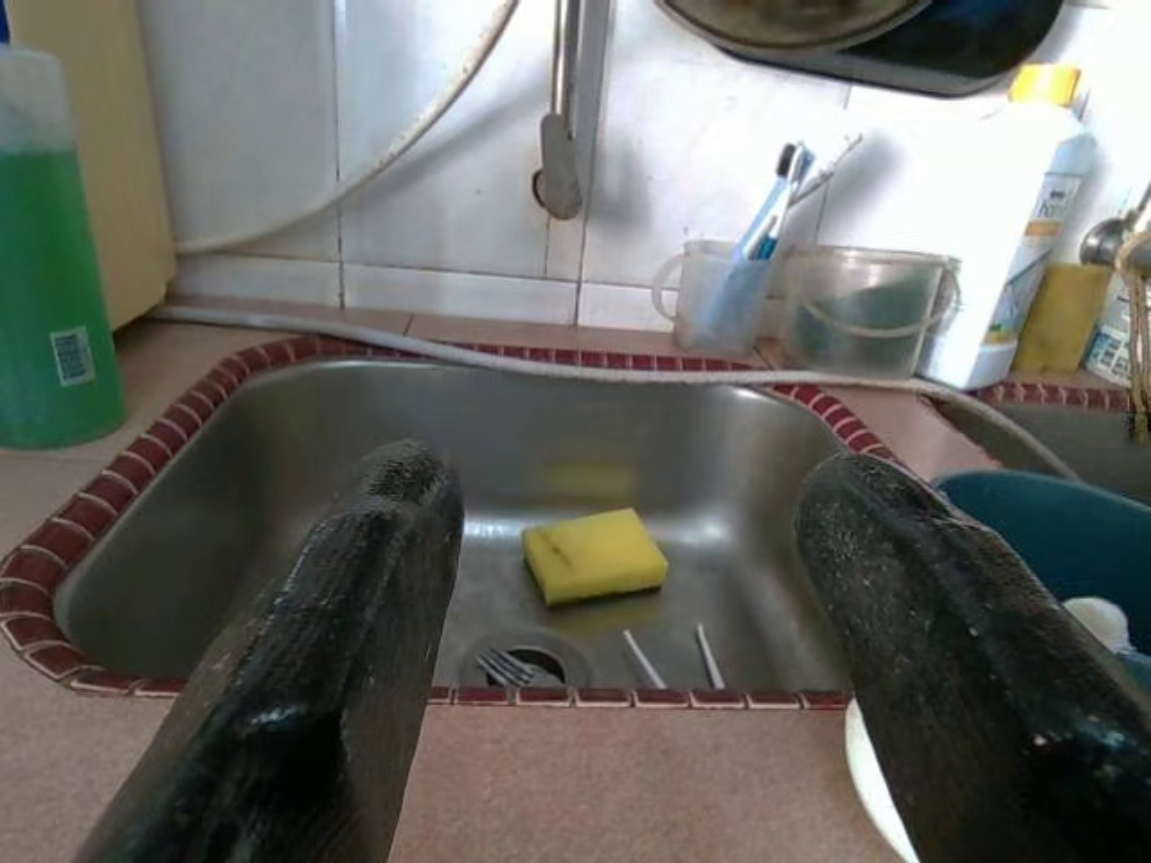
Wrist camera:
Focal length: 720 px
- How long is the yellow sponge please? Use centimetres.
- 10.0 cm
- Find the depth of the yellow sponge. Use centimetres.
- 53.9 cm
